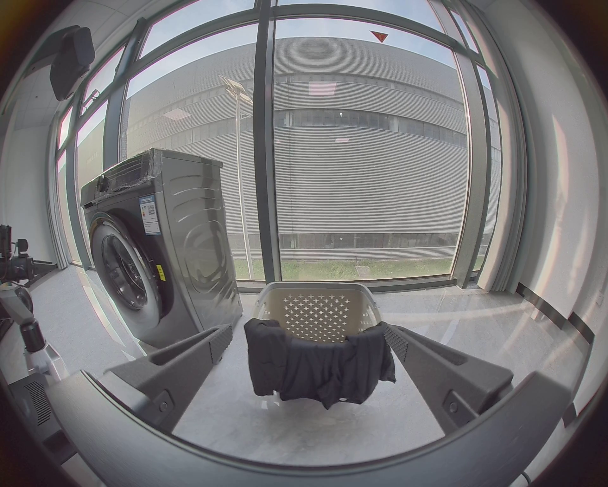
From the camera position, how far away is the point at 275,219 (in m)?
1.002

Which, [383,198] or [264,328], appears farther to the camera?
[383,198]

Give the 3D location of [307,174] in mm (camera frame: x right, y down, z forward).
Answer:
(21, -405, 928)

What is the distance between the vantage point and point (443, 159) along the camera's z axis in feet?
2.758

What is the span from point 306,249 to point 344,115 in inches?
34.14

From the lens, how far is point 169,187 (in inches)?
14.78

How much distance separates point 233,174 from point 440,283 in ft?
5.539

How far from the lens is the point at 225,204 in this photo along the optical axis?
99.0 cm

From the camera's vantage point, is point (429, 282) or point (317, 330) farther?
point (429, 282)

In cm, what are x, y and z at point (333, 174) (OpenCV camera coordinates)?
(17.6, -40.6, 92.3)

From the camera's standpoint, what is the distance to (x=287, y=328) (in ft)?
2.181

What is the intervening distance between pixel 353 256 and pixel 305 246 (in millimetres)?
336

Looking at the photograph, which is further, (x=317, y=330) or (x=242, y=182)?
(x=242, y=182)

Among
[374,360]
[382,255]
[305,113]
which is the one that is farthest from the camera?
[382,255]

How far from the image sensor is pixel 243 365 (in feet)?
1.937

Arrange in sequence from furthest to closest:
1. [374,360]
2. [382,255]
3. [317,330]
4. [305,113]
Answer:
[382,255] > [305,113] > [317,330] > [374,360]

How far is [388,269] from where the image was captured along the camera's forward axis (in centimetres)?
111.5

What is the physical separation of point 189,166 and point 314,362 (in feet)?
2.306

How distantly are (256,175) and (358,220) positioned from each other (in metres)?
0.657

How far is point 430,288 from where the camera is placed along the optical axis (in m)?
1.043

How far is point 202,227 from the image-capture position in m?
0.553

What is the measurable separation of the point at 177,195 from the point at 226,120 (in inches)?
29.05

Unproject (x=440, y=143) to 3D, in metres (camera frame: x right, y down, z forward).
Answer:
(0.923, -0.678, 0.803)
